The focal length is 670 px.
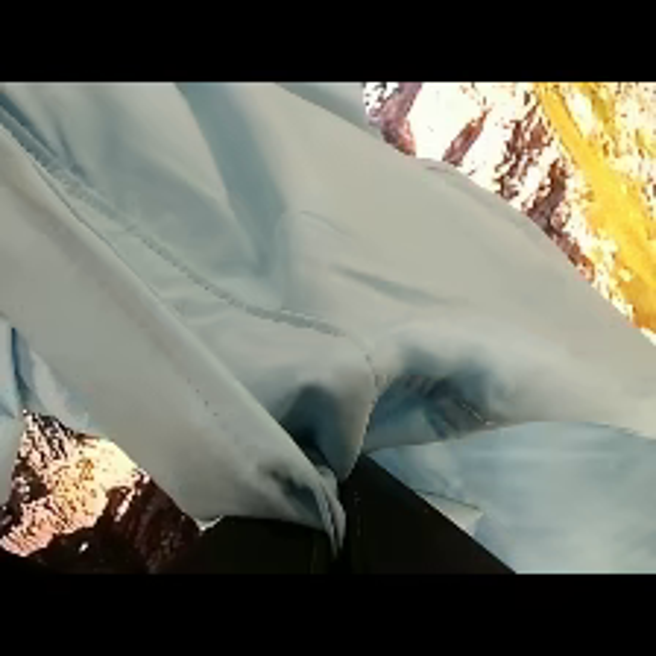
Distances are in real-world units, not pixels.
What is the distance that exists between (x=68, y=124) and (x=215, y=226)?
66 millimetres

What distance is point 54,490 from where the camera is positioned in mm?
329

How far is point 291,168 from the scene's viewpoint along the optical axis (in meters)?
0.265

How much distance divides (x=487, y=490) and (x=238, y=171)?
0.578ft

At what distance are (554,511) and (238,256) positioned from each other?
7.24 inches

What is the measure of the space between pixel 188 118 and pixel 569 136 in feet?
0.608

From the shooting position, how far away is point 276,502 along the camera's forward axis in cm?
13.2

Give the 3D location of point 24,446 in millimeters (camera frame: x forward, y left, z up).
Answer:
(328, 128, -40)

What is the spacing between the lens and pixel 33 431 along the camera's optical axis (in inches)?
12.90

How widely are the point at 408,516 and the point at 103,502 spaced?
0.236 m

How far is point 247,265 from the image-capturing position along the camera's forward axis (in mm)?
264

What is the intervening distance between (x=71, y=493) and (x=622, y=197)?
30.3 cm

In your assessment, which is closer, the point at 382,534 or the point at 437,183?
the point at 382,534

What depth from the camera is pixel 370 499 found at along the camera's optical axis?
0.135 m

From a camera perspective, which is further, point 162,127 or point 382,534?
point 162,127

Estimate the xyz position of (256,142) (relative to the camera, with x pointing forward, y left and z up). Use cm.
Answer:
(26.2, 1.2, 8.7)

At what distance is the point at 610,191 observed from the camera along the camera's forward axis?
12.77 inches

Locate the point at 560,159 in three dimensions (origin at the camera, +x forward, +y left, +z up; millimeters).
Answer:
(324, -131, 99)

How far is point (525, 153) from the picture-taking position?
1.062ft

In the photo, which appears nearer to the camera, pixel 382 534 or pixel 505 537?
pixel 382 534

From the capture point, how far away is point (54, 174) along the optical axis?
0.255 metres
